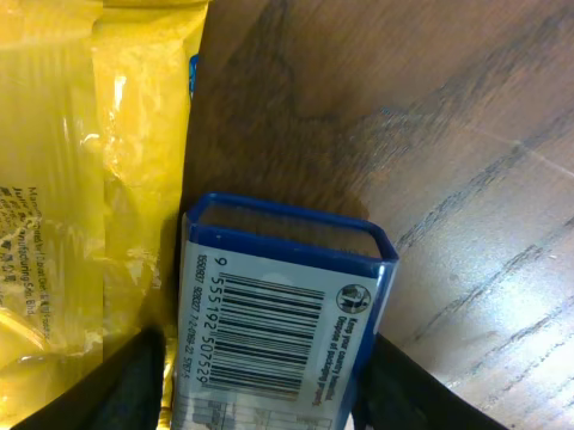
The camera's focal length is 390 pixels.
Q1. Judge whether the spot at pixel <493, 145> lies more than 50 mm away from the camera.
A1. Yes

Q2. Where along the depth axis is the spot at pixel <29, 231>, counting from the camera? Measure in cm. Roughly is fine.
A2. 7 cm

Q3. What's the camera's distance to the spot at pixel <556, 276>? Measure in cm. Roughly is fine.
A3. 9 cm

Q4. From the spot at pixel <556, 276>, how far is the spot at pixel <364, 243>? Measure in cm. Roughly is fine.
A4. 5 cm

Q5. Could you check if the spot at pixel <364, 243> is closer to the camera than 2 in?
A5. No

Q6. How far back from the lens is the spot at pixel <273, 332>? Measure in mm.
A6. 74 mm

